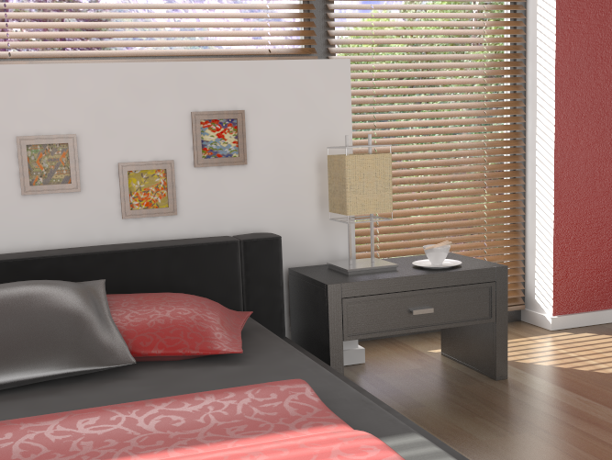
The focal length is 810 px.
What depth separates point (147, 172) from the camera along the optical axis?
292cm

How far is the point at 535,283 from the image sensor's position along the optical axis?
3826 millimetres

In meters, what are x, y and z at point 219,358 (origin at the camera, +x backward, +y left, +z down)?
(-2.27, 0.24, 0.36)

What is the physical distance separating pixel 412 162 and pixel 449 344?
0.82 meters

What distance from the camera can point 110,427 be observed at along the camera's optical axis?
1648 mm

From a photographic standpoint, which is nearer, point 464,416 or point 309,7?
point 464,416

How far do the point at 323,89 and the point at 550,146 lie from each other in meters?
1.15

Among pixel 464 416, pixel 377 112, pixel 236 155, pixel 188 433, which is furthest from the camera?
pixel 377 112

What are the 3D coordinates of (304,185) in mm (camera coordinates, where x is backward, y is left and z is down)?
(-3138, 8, -168)

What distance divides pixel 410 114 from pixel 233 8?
89 centimetres

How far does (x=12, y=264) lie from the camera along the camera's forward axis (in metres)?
2.61

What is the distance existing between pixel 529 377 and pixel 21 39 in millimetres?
2278

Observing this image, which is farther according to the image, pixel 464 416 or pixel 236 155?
pixel 236 155

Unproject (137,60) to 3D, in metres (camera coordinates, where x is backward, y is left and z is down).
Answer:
(-3.13, 0.65, -0.65)

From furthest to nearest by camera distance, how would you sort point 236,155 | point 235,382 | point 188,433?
point 236,155
point 235,382
point 188,433

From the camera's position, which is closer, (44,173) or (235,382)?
(235,382)

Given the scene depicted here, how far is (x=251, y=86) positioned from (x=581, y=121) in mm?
1551

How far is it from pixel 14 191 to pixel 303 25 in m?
1.35

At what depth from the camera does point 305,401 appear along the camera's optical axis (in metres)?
1.78

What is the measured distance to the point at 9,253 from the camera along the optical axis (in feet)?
8.75

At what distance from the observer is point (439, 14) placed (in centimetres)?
359

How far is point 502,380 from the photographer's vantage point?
3001mm

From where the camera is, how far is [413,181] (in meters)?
3.61
